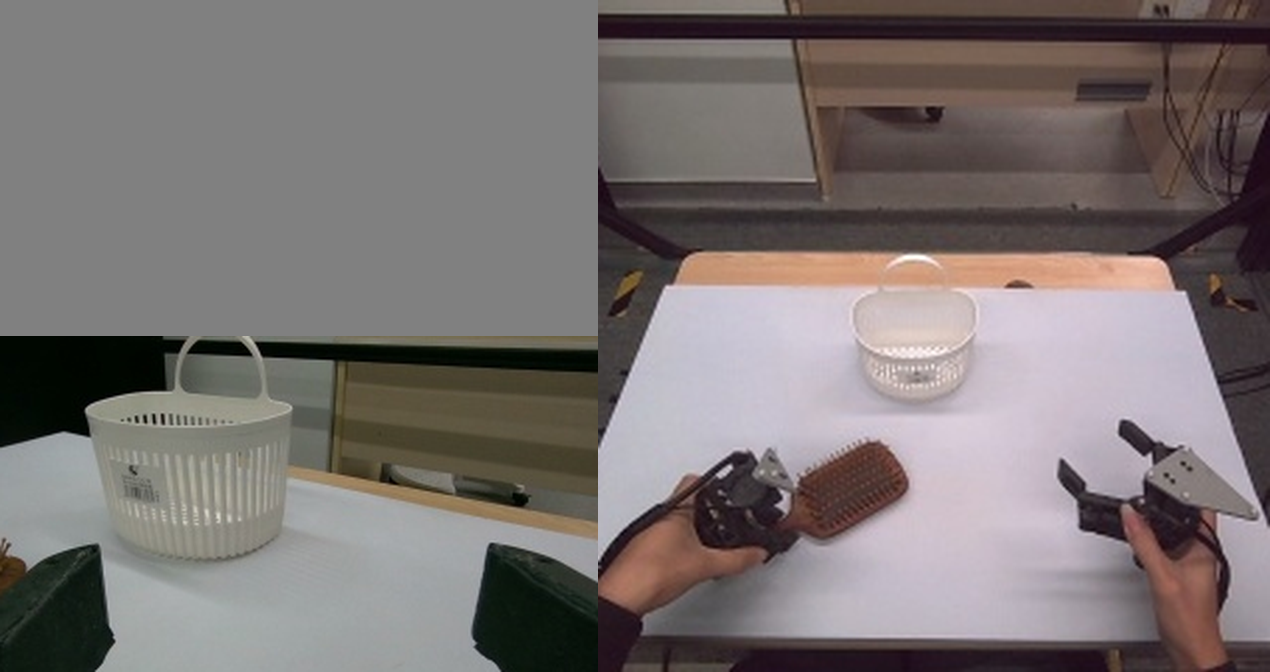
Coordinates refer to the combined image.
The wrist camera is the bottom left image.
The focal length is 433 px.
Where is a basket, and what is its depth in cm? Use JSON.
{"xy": [187, 475], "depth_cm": 28.5}
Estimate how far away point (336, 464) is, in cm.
155.7
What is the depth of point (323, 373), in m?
1.441
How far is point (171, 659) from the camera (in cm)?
23.1
